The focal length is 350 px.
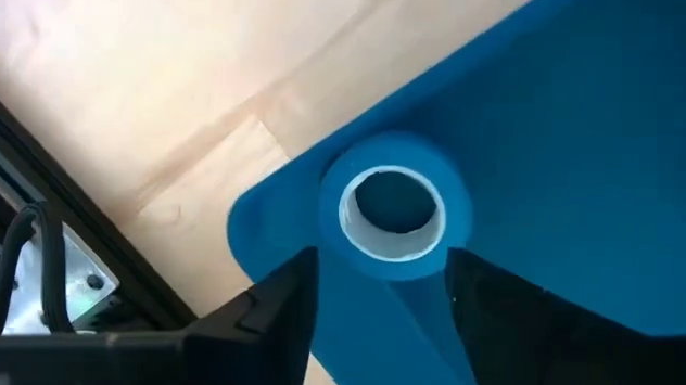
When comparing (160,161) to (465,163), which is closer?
(465,163)

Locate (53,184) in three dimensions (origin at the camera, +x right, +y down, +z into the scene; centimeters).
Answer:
(-16.6, -0.4, 20.2)

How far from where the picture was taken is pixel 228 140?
183 millimetres

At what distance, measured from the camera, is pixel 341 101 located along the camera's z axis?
0.163m

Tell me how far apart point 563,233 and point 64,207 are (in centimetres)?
26.9

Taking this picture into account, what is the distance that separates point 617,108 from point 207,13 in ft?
0.590

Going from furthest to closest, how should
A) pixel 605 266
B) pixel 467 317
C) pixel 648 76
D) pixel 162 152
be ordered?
pixel 162 152, pixel 605 266, pixel 648 76, pixel 467 317

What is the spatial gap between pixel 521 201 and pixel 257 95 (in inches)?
5.28

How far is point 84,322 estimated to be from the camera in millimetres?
185

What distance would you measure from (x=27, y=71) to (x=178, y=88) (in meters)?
0.093

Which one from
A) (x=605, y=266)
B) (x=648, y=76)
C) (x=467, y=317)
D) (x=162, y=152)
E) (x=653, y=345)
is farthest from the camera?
(x=162, y=152)

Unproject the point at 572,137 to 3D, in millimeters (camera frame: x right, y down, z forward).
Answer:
(97, -23, 146)

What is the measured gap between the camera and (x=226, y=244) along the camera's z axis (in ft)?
0.684

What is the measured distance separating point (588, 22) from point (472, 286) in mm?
115

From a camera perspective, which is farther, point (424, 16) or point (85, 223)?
point (85, 223)

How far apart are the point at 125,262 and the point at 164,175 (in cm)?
6.1

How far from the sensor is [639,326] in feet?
0.554

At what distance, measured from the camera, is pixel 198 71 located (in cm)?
17.3

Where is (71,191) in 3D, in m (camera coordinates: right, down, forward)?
(-0.157, -0.001, 0.203)

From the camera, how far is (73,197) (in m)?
0.203

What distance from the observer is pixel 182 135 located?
0.617ft

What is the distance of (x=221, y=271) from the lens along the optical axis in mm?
218

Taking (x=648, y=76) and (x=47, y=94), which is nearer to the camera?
(x=648, y=76)
